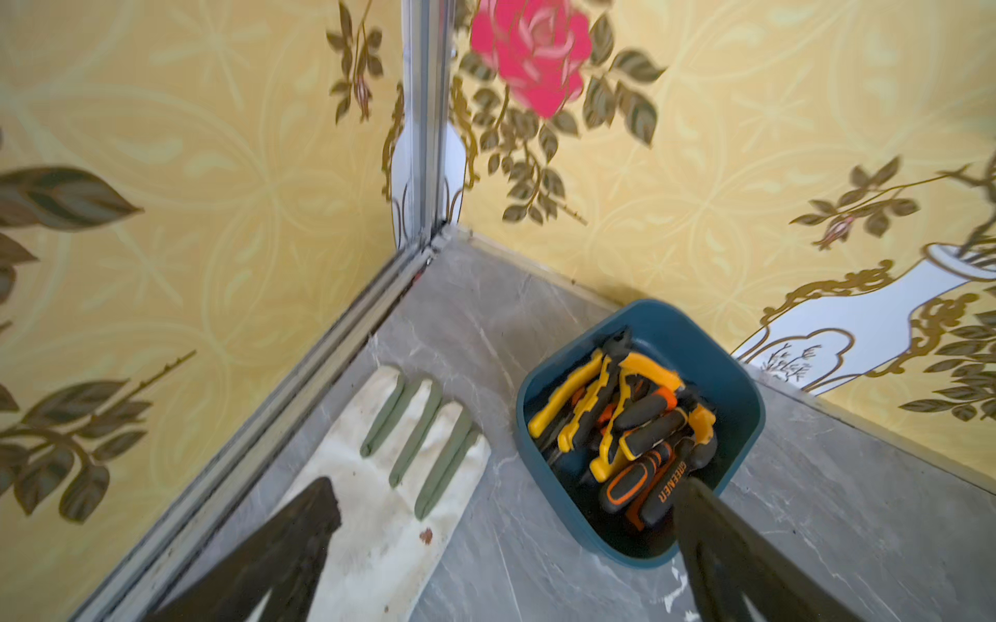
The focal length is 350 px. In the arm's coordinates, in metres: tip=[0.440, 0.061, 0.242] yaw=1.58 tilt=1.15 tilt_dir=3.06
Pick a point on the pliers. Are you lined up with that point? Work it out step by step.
Pliers: pixel (608, 446)
Going straight down, the gripper lands at: (441, 561)
Offset right in the image ≈ 0.123 m
Offset up in the image ≈ 0.070 m
Image right, in the arm's axes = (cos(yaw), sin(yaw)) = (cos(1.58), sin(1.58)) = (-0.009, 1.000)
Image up, in the arm's axes = (-sin(yaw), cos(yaw)) = (-1.000, -0.009)
Move = offset right * image right + offset up * image up = 0.123 * (-0.009, 1.000) + 0.070 * (-1.000, -0.009) = (-0.071, 0.122) m
Goal = tip + move = (0.440, 0.061) + (-0.071, 0.122) = (0.369, 0.183) m
Distance to move = sqrt((-0.071)^2 + 0.122^2) = 0.141 m
Lined up (within 0.02 m)? 0.141 >= 0.02, so no
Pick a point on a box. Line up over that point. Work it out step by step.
Box: pixel (755, 410)
Going straight down, the gripper lands at: (441, 561)
Offset right in the image ≈ 0.293 m
Offset up in the image ≈ 0.115 m
Image right, in the arm's axes = (cos(yaw), sin(yaw)) = (cos(1.58), sin(1.58)) = (-0.009, 1.000)
Image up, in the arm's axes = (-sin(yaw), cos(yaw)) = (-1.000, -0.009)
Move = offset right * image right + offset up * image up = 0.293 * (-0.009, 1.000) + 0.115 * (-1.000, -0.009) = (-0.118, 0.292) m
Goal = tip + move = (0.440, 0.061) + (-0.118, 0.292) = (0.322, 0.353) m
Distance to move = sqrt((-0.118)^2 + 0.292^2) = 0.315 m
Lined up before moving (within 0.02 m)? 0.315 >= 0.02, so no
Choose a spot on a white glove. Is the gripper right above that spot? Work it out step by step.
White glove: pixel (388, 485)
Going straight down, the gripper lands at: (441, 561)
Offset right in the image ≈ -0.050 m
Offset up in the image ≈ 0.049 m
Image right, in the arm's axes = (cos(yaw), sin(yaw)) = (cos(1.58), sin(1.58)) = (-0.009, 1.000)
Image up, in the arm's axes = (-sin(yaw), cos(yaw)) = (-1.000, -0.009)
Move = offset right * image right + offset up * image up = -0.050 * (-0.009, 1.000) + 0.049 * (-1.000, -0.009) = (-0.049, -0.050) m
Goal = tip + move = (0.440, 0.061) + (-0.049, -0.050) = (0.391, 0.011) m
Distance to move = sqrt((-0.049)^2 + (-0.050)^2) = 0.070 m
Lined up (within 0.02 m)? 0.070 >= 0.02, so no
